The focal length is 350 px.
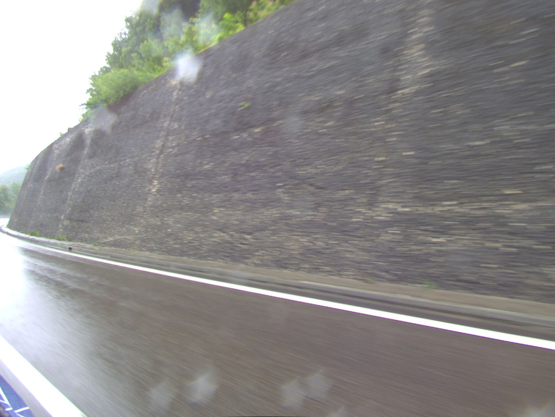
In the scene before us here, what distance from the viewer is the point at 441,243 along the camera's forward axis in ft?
20.4

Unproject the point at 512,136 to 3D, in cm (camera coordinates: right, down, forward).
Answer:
(397, -118, 595)

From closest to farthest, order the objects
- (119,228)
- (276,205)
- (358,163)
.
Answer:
(358,163) < (276,205) < (119,228)

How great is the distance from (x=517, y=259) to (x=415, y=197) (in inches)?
75.3

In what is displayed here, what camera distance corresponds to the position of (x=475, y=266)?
18.8 feet

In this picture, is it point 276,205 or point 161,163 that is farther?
point 161,163

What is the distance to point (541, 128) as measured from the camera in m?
5.72

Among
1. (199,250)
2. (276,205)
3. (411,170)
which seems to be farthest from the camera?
(199,250)

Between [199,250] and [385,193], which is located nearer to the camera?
[385,193]

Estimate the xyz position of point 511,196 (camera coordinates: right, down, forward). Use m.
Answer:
(3.81, -0.18, 5.76)

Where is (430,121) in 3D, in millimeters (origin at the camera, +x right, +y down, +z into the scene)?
(3023, -1669, 6906)

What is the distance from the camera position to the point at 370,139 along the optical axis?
765cm

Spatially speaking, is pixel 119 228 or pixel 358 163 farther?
pixel 119 228

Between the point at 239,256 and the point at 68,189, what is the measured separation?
1736 centimetres

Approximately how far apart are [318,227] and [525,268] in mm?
3851

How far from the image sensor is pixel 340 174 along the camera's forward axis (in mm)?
7928

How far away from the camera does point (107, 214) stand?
16.0 m

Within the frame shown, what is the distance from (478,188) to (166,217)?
969cm

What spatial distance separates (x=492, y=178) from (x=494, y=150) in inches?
19.4

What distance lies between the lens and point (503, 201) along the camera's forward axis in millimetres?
5811

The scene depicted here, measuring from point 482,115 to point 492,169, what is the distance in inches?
41.7

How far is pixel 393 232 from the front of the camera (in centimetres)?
683

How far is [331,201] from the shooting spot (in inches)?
314
